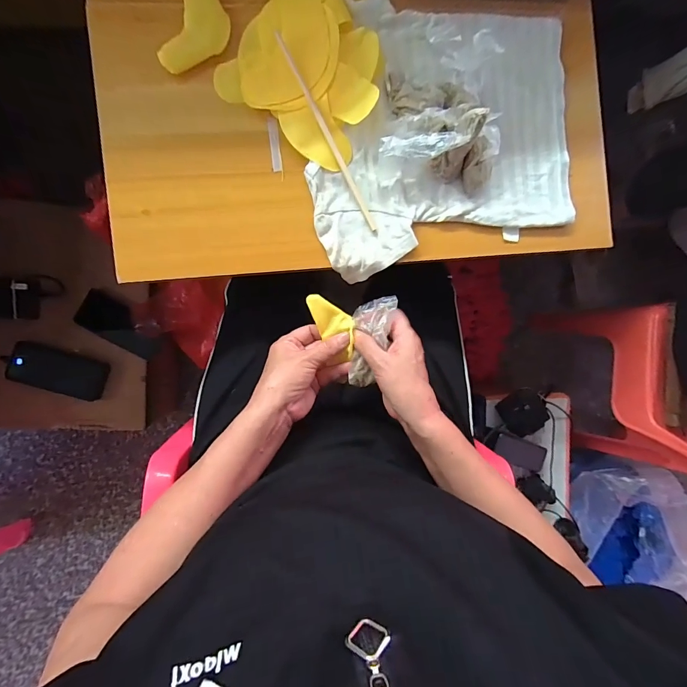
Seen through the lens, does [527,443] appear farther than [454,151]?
Yes

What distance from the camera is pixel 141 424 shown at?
699 millimetres

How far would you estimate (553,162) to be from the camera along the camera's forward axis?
446 mm

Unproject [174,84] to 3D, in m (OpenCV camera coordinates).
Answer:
(-0.185, -0.283, 0.389)

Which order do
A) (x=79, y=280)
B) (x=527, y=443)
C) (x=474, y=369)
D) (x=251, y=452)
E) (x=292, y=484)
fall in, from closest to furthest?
1. (x=292, y=484)
2. (x=251, y=452)
3. (x=79, y=280)
4. (x=527, y=443)
5. (x=474, y=369)

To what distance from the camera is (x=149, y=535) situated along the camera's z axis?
1.018ft

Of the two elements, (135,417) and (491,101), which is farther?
(135,417)

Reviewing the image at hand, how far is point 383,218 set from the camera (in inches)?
16.34

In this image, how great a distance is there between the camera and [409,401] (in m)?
0.35

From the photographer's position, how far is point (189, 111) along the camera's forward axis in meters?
0.40

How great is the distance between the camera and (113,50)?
1.216ft

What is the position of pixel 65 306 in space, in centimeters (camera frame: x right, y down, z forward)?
(-52.0, -6.9, 66.4)

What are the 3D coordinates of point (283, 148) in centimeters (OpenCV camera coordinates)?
(-6.8, -22.1, 40.5)

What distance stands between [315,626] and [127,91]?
1.653ft

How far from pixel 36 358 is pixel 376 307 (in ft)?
2.19

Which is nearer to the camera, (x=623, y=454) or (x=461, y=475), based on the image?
(x=461, y=475)

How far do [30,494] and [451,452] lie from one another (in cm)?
100.5

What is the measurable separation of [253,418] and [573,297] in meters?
0.93

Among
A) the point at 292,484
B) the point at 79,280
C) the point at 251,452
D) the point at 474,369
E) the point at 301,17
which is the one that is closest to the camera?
the point at 292,484

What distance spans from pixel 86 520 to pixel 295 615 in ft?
3.01

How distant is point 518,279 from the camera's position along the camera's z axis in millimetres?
953

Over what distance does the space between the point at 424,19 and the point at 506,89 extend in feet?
0.42

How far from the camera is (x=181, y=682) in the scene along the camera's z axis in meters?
0.17
